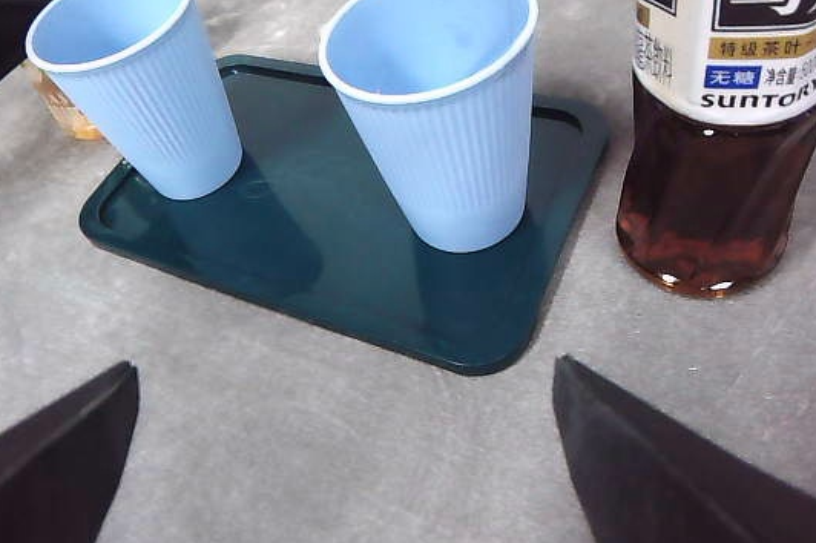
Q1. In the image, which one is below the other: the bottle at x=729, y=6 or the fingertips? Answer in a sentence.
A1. In the image, the fingertips are below the bottle at x=729, y=6.

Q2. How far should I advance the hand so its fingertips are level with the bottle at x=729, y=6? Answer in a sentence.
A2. The forward distance from the fingertips along the gripper's axis to the bottle at x=729, y=6 is 0.087 m.

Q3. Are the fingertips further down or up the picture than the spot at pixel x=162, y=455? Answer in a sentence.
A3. The fingertips are further up in the picture.

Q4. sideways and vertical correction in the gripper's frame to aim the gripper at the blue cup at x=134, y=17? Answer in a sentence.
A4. Aligning the claw with the blue cup at x=134, y=17 in gripper coordinates takes 0.114 m to the left and 0.037 m up.

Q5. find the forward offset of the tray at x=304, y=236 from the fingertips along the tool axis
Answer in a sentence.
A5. Ignoring sideways offset, the tray is ahead of the fingertips along the gripper's axis by 0.227 m.

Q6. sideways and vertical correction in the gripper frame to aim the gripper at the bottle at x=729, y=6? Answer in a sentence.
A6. To center the bottle at x=729, y=6 on the tool axis, the gripper moves 0.101 m to the right and 0.057 m up.

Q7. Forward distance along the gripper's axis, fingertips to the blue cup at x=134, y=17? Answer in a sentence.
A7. The fingertips would draw even with the blue cup at x=134, y=17 after a forward move of 0.282 m.

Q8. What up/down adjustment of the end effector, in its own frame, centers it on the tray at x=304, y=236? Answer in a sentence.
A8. The up/down offset of the tray at x=304, y=236 from the tool axis, in the gripper frame, is 0.068 m down.

